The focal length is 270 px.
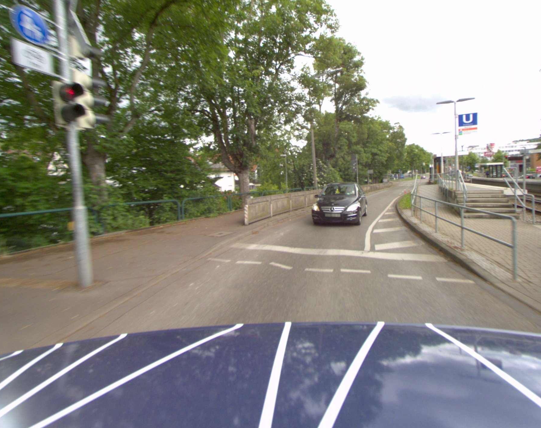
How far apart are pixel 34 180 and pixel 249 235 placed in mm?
6062

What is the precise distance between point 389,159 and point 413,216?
161 ft

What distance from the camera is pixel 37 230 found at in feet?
27.5

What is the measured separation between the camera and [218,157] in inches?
691

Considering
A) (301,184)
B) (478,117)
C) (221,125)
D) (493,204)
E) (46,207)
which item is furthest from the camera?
(301,184)

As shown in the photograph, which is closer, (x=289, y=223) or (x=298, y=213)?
(x=289, y=223)

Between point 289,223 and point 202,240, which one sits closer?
point 202,240

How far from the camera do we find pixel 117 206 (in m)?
8.23

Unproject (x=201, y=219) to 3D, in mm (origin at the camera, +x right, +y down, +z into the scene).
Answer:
(-2819, 201, 11660)

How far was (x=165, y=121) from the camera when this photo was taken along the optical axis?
10.5 metres

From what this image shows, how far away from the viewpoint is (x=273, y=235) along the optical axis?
8830 mm

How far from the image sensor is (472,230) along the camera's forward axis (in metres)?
7.83

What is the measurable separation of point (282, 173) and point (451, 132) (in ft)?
51.7

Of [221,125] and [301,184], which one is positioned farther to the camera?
[301,184]

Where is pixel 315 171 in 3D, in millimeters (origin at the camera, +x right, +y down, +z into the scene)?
(4075, -3814, 24141)

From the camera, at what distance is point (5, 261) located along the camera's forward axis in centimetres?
622

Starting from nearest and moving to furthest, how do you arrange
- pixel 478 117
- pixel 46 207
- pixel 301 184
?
pixel 46 207 → pixel 478 117 → pixel 301 184

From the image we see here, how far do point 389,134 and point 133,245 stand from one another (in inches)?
1931

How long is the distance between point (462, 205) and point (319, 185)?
55.5 ft

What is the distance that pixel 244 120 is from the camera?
14038 millimetres

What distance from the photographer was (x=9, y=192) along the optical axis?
7.37m

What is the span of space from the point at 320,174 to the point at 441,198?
13.6 meters

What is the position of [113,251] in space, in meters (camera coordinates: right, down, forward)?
(-3.74, 0.85, 6.98)
